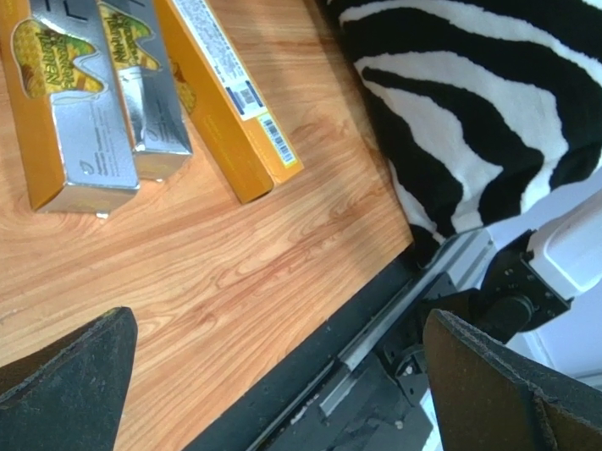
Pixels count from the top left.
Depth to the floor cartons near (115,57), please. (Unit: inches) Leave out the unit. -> 13.6
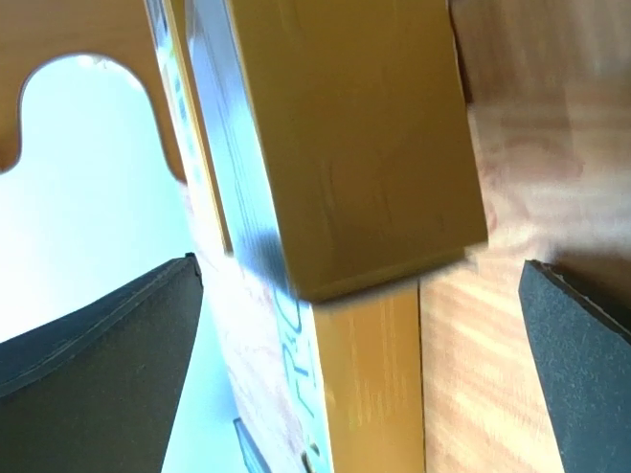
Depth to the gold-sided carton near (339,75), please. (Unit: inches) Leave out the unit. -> 4.3
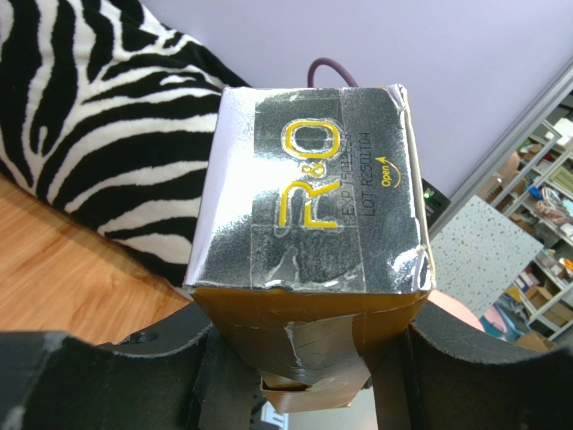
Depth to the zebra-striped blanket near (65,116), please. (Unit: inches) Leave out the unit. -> 22.7
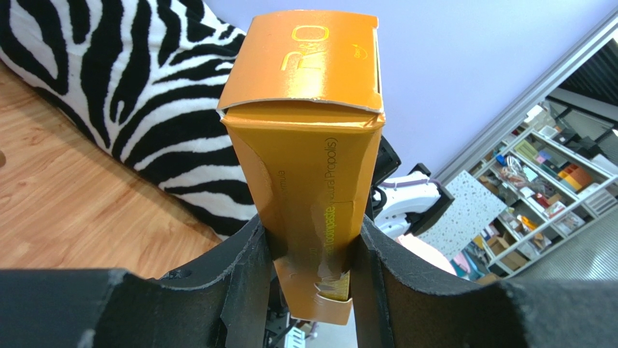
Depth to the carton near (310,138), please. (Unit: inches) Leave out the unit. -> 2.8
